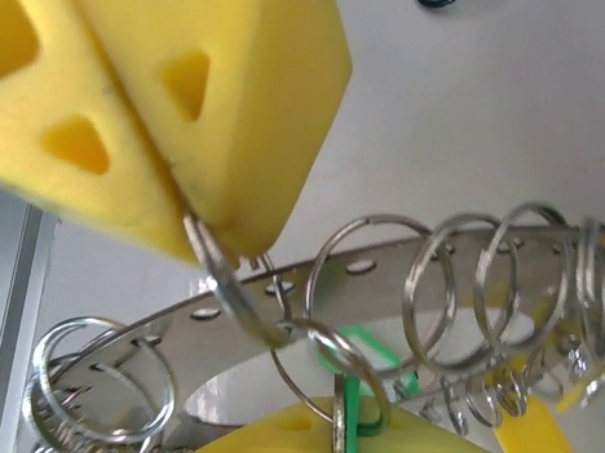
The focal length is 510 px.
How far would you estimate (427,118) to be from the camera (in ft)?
0.850

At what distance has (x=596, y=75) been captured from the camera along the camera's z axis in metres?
0.249

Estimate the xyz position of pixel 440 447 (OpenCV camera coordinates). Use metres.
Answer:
(0.020, 0.032, 0.070)

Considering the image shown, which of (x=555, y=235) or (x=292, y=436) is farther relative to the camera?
(x=555, y=235)

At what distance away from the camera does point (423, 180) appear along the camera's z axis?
0.244m

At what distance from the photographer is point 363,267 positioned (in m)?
0.102

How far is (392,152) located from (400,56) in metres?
0.064

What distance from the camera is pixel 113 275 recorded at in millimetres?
256

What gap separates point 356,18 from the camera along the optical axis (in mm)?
301

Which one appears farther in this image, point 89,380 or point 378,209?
point 378,209

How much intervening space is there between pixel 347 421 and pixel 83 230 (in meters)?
0.236

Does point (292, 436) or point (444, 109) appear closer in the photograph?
point (292, 436)

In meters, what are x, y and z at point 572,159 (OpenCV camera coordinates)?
(0.127, -0.032, 0.232)

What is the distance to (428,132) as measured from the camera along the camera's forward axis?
0.255m

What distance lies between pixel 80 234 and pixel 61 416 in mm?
185

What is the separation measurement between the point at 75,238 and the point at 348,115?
0.156 metres

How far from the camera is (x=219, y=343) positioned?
0.109 meters
